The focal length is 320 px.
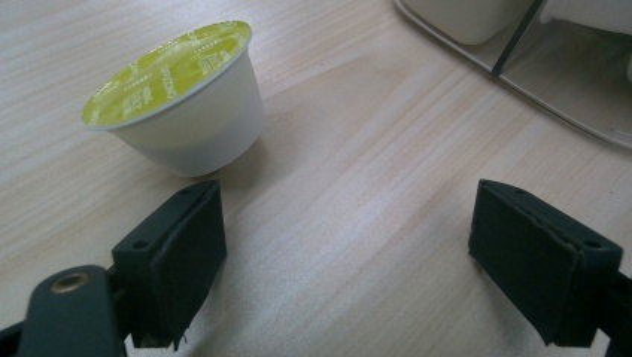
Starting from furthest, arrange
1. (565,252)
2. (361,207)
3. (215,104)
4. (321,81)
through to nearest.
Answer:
(321,81)
(361,207)
(215,104)
(565,252)

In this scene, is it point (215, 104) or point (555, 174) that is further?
point (555, 174)

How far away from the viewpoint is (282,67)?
14.2 cm

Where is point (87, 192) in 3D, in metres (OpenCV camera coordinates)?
(-0.079, 0.005, 0.112)

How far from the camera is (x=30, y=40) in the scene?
150 mm

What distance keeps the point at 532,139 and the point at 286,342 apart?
0.12 m

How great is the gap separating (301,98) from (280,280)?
7.3 centimetres

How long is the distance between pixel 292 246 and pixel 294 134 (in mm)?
44

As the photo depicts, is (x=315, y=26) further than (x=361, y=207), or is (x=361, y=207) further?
(x=315, y=26)

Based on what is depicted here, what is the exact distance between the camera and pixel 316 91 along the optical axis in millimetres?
136

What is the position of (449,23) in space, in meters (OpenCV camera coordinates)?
(0.059, -0.068, 0.141)

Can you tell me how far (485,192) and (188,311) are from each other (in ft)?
0.25

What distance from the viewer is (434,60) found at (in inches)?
5.72

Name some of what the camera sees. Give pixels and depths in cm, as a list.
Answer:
- green foil lid (170, 73): 8.8 cm

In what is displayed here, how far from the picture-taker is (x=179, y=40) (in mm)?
107

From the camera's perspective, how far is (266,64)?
143 millimetres

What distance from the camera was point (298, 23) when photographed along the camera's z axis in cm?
15.7

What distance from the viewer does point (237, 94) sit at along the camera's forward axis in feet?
0.30
